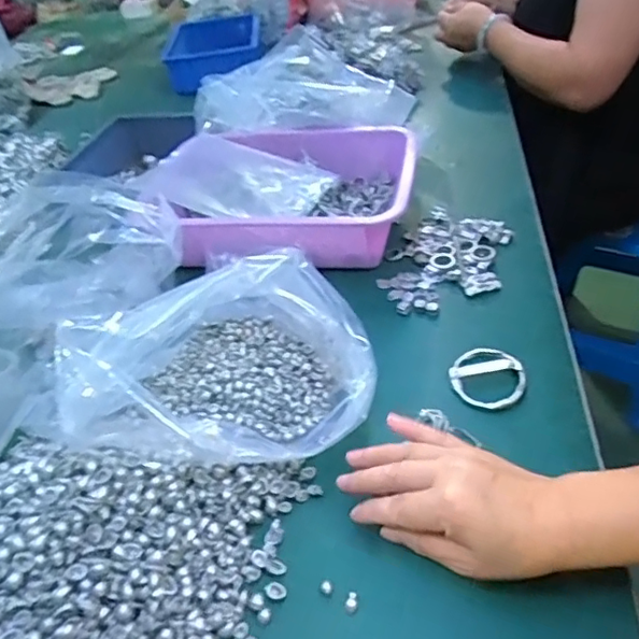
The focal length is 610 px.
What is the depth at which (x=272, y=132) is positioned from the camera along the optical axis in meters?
0.754

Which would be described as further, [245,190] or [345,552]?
[245,190]

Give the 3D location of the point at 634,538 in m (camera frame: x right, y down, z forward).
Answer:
(0.176, 0.122, 0.340)

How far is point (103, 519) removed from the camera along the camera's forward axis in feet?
1.311

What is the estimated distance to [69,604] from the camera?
359mm

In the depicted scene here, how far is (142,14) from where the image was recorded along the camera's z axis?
5.207 ft

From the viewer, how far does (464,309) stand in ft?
1.929

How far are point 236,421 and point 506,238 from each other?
0.358 m

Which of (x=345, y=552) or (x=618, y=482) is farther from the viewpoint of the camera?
(x=345, y=552)

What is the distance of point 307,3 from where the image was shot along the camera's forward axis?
131.7 centimetres

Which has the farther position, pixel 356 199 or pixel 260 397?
pixel 356 199

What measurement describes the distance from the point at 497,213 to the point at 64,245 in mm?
472

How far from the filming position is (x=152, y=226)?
0.604 m

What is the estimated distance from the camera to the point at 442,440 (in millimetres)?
403

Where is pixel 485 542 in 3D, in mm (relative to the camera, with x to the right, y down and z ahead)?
(95, 128, 348)

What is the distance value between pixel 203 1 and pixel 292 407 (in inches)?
44.04

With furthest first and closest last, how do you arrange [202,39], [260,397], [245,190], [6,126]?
1. [202,39]
2. [6,126]
3. [245,190]
4. [260,397]

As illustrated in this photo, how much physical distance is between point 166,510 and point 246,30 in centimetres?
111.0

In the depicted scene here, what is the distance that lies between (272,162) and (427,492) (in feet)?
1.630

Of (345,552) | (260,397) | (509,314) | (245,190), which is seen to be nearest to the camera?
(345,552)

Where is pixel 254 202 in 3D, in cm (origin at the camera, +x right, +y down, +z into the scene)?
(-7.4, -13.3, 68.9)

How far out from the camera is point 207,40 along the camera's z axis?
1263mm

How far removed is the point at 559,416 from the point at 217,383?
0.901 ft
